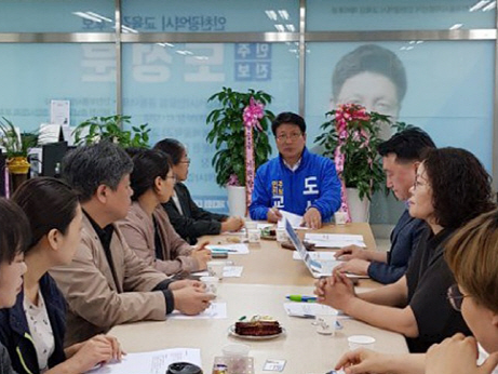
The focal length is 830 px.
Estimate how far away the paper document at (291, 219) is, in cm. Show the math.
Opposite edges: (277, 222), (303, 222)
Real span across the line of sight ≈ 16.7 cm
Span in pixels = 303 − 277 = 26 px
Depth = focal length × real span ÷ span in pixels = 830 × 16.7 ÷ 26 = 533.1 cm
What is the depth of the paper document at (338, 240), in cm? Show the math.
Opposite edges: (303, 239), (364, 241)
Real span across the line of sight ≈ 35.6 cm
Span in pixels = √((364 − 303)² + (241 − 239)²) = 61 px
Depth = focal length × real span ÷ span in pixels = 830 × 35.6 ÷ 61 = 484.4 cm
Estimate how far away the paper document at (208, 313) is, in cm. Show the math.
Opposite edges: (170, 314), (227, 313)
Real span across the line of sight ≈ 20.8 cm
Span in pixels = √((227 − 170)² + (314 − 313)²) = 57 px
Depth = focal length × real span ÷ span in pixels = 830 × 20.8 ÷ 57 = 302.9 cm
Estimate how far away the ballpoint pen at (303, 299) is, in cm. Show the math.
Opposite edges: (285, 297), (317, 299)
Real span across the line of sight ≈ 12.5 cm
Span in pixels = √((317 − 285)² + (299 − 297)²) = 32 px
Depth = focal length × real span ÷ span in pixels = 830 × 12.5 ÷ 32 = 324.2 cm
